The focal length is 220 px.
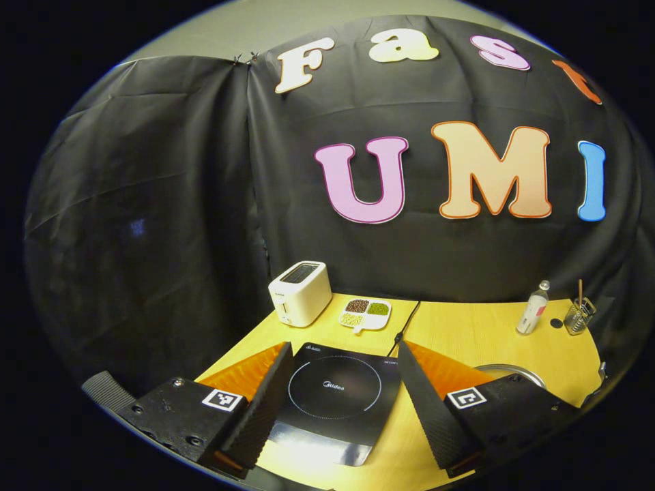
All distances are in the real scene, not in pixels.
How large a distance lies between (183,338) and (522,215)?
109.8 centimetres

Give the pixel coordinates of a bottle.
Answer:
(534, 309)

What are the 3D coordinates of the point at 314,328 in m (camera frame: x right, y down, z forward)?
(-0.042, 0.286, 0.619)

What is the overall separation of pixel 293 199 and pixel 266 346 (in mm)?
559

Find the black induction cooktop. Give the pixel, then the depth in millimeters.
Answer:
(333,395), 330 millimeters

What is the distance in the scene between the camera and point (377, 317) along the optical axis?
1.963 feet

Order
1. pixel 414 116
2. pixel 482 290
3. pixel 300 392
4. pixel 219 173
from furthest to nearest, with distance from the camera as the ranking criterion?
pixel 219 173
pixel 482 290
pixel 414 116
pixel 300 392

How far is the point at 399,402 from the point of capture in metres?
0.295

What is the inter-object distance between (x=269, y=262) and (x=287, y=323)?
0.345m

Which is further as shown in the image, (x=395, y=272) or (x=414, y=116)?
(x=395, y=272)

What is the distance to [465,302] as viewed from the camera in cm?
57.4

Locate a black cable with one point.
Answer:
[400,333]

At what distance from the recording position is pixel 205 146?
0.600 meters

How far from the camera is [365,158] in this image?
572 mm

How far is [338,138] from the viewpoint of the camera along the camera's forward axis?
23.16 inches

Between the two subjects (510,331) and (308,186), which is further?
(308,186)

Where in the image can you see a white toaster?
(299,292)

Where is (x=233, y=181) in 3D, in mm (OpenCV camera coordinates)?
(-359, -273, 737)

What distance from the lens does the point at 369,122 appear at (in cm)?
51.9

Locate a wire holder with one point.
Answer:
(579,315)

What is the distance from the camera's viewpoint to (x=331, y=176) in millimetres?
646

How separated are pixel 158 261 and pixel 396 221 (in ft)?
2.334
